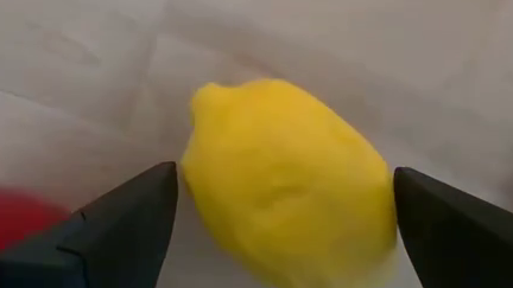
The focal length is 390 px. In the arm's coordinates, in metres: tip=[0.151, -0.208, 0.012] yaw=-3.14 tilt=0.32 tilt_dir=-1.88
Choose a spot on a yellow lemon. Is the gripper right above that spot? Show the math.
Yellow lemon: at (287, 189)
Where the gripper would land: (290, 177)
Offset right in the picture: about -0.003 m
Offset up in the picture: about 0.000 m
Picture right, in the arm's axes = (cos(yaw), sin(yaw)) = (cos(-3.14), sin(-3.14)) = (-1.000, -0.002)
Picture up, in the arm's axes = (-sin(yaw), cos(yaw)) = (0.002, -1.000)
Move = offset right * picture right + offset up * picture up = -0.003 * (-1.000, -0.002) + 0.000 * (0.002, -1.000) = (0.003, 0.000) m
New position = tip + move = (0.151, -0.208) + (0.003, 0.000) = (0.154, -0.208) m
Distance to move = sqrt(0.003^2 + 0.000^2) = 0.003 m
Lined up (within 0.02 m)? 0.003 < 0.02, so yes
